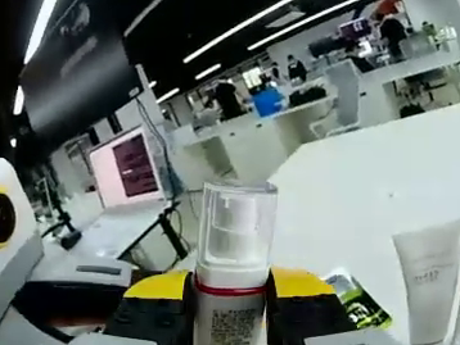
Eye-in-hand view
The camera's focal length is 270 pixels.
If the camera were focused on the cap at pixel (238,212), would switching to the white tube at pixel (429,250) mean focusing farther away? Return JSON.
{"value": "yes"}
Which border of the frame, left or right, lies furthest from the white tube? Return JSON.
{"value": "left"}
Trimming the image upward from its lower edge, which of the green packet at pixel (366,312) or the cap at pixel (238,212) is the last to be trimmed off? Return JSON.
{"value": "the cap"}
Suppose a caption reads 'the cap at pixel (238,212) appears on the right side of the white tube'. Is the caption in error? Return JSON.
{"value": "yes"}
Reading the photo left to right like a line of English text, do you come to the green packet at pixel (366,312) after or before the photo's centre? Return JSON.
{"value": "after"}
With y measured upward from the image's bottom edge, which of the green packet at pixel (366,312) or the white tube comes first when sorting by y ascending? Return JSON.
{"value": "the green packet"}
